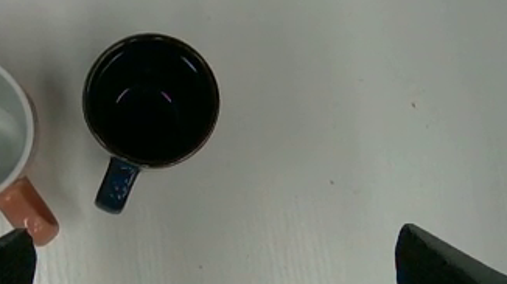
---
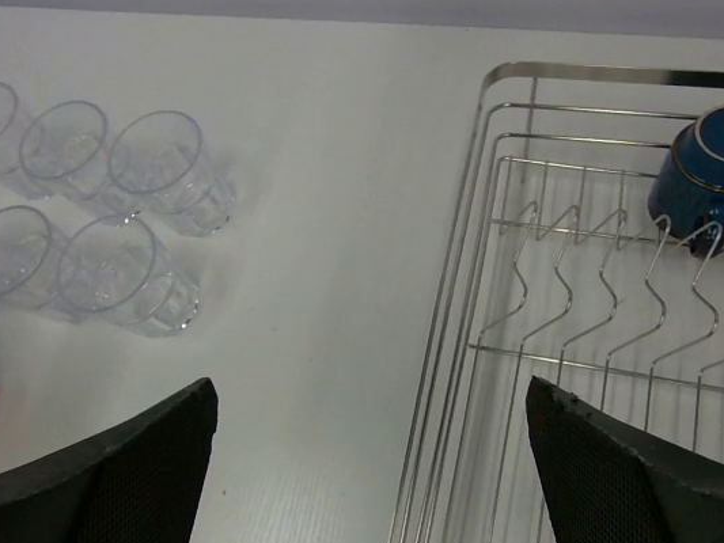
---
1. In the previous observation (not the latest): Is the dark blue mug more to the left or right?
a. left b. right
a
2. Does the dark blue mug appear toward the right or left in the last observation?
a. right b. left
a
